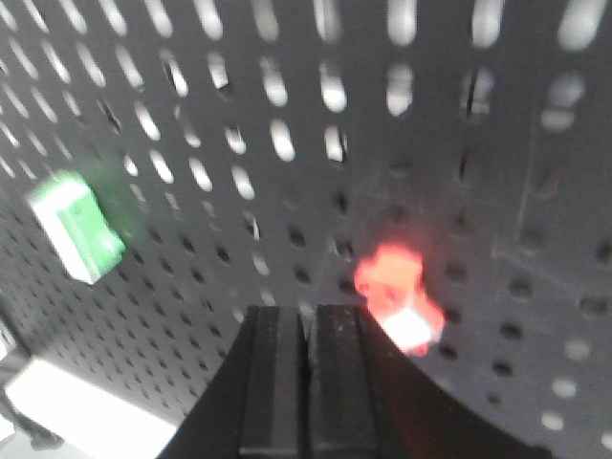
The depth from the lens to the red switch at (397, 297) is 14.2cm.
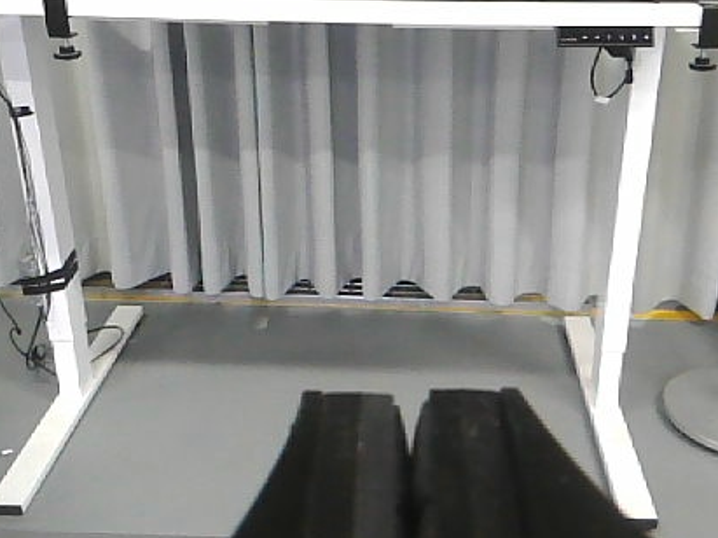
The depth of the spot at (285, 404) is 176.9cm.
